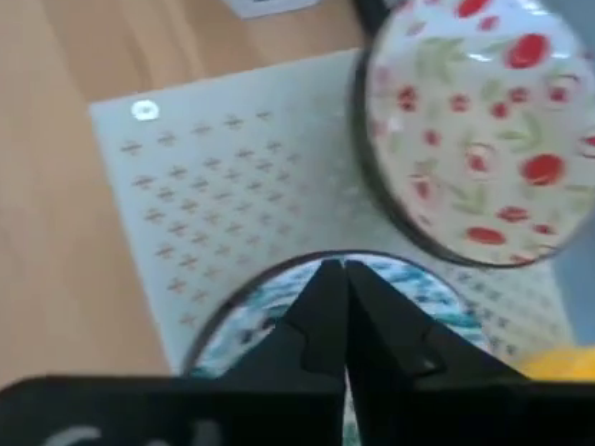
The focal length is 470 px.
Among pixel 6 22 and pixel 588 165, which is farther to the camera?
pixel 6 22

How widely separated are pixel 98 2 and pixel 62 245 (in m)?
0.178

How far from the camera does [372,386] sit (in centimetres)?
7.7

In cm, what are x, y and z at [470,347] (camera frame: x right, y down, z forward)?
(2.5, 1.8, 6.6)

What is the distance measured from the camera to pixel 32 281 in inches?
11.37

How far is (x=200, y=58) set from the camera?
1.158 ft

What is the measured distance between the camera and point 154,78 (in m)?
0.337

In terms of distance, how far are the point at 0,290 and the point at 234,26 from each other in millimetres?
251

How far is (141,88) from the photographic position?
33.2 centimetres

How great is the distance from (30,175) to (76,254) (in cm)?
5.9

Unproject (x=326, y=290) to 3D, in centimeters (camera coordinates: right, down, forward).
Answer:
(0.5, 1.2, 8.7)

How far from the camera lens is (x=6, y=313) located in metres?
0.281

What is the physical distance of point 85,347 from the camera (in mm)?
292

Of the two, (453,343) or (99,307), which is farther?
(99,307)

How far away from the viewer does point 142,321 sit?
1.007 feet

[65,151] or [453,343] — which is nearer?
[453,343]

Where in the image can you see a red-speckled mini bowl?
(486, 119)

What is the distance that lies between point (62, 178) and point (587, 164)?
30.1cm
